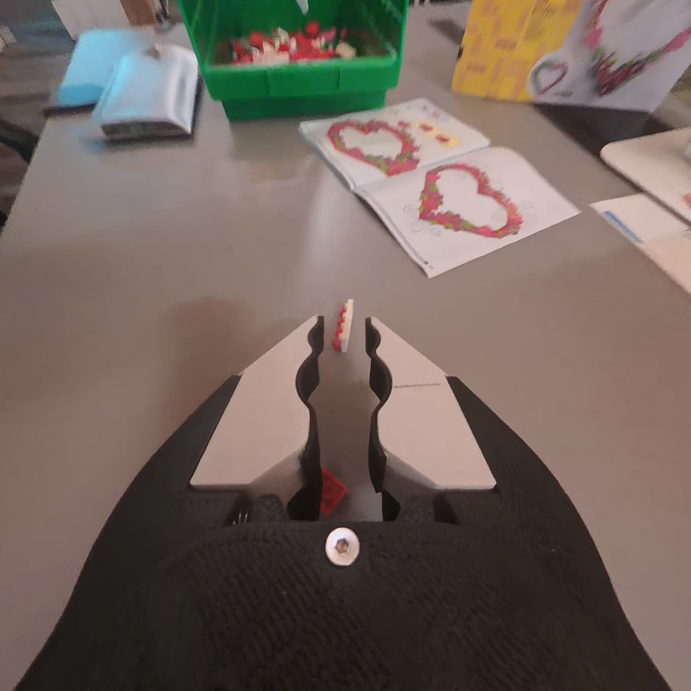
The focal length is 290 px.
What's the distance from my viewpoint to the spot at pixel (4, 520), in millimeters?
143 millimeters
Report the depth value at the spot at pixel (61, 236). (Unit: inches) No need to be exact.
10 inches
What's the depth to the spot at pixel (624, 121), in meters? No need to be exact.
0.34 meters
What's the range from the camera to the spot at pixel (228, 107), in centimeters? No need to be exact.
32 centimeters
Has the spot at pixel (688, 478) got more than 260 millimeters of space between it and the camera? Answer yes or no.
no
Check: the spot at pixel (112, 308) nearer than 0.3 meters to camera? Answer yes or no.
yes
